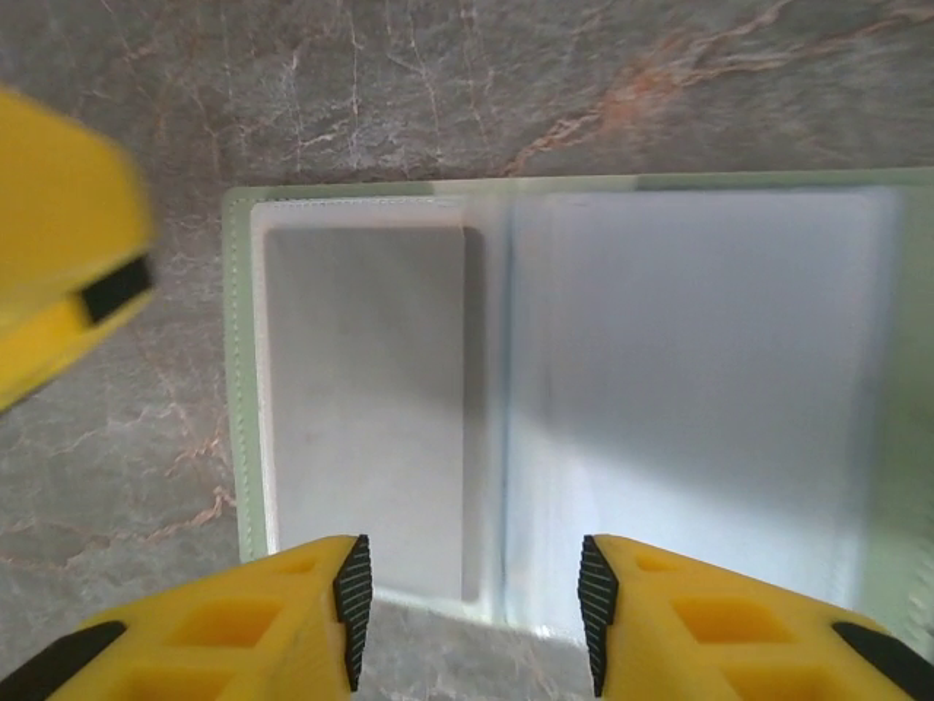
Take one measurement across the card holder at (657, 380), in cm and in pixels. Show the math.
True size ≈ 10.4 cm
Opposite edges: (578, 178), (578, 644)
Size in pixels = 644 − 178 = 466 px
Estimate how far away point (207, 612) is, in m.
0.069
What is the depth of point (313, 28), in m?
0.132
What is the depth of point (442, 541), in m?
0.139
